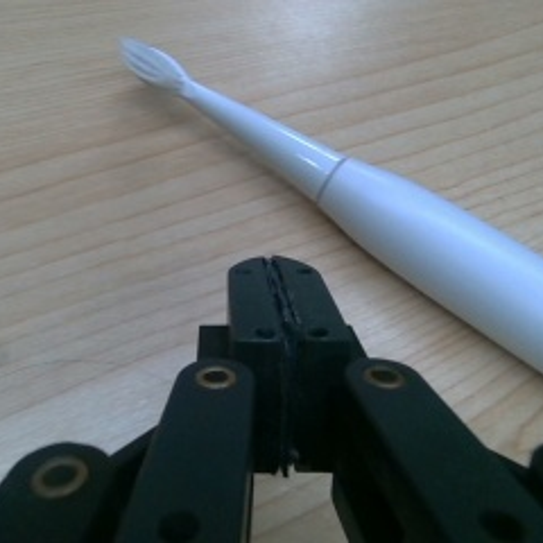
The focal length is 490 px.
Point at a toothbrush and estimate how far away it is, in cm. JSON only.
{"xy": [419, 234], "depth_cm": 13.2}
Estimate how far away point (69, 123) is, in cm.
16.5
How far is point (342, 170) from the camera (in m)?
0.141
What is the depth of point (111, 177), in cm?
15.5
